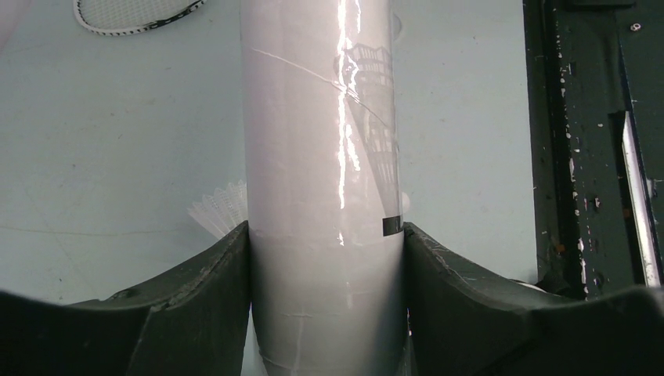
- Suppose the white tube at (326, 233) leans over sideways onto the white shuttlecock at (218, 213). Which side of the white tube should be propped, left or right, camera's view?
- left
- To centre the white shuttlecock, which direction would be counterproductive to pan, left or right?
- right
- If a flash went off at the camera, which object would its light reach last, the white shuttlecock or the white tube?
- the white shuttlecock
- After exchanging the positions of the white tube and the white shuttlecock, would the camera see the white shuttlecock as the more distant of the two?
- no
